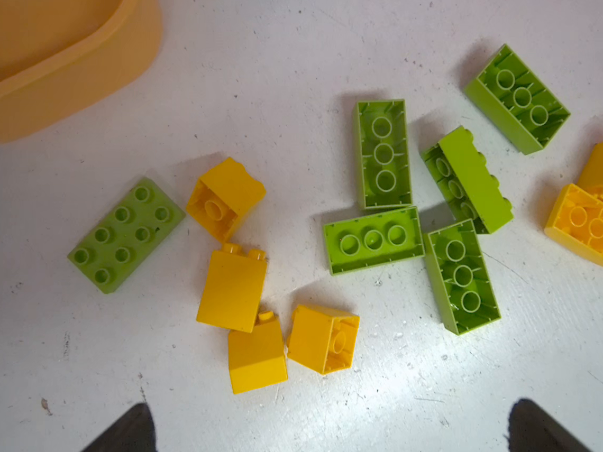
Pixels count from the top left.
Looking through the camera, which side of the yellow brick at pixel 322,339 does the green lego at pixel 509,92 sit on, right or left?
right
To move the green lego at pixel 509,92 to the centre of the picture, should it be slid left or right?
left
